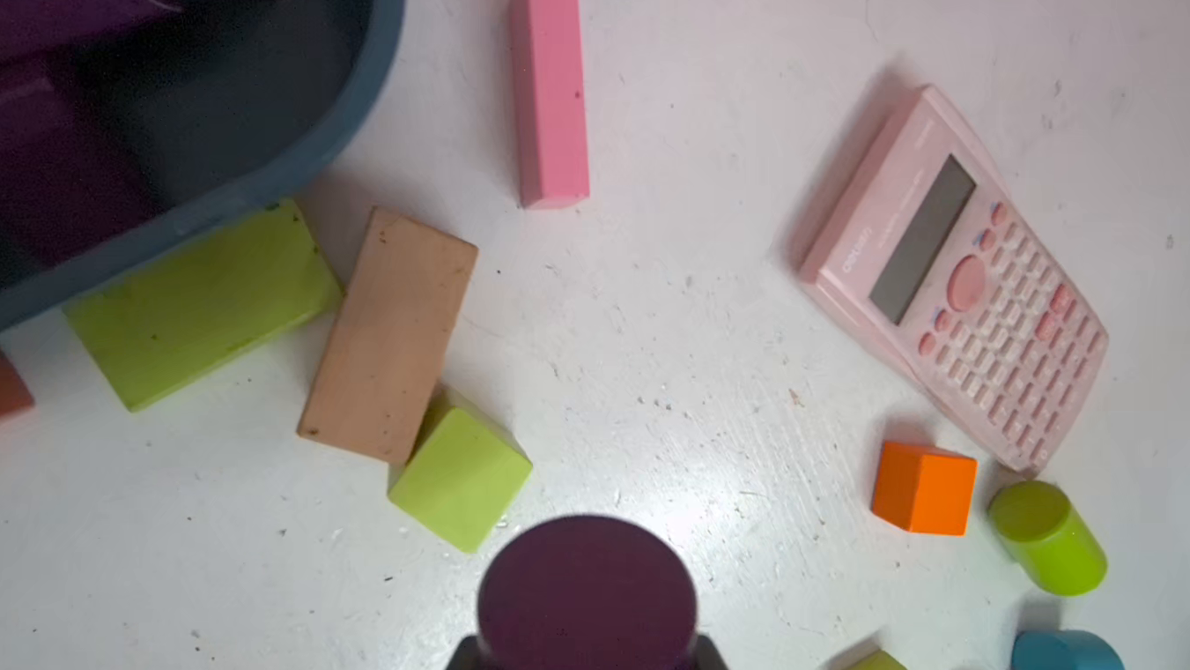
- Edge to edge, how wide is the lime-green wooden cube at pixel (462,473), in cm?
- 3.1 centimetres
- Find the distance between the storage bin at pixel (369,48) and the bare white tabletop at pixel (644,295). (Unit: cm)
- 11.6 centimetres
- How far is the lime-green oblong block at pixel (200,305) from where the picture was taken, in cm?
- 15.2 centimetres
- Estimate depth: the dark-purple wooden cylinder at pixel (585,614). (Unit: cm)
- 7.2 centimetres
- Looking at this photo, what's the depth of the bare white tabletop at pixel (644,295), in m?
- 0.202 metres
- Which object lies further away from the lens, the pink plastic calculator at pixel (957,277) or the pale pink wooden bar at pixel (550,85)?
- the pink plastic calculator
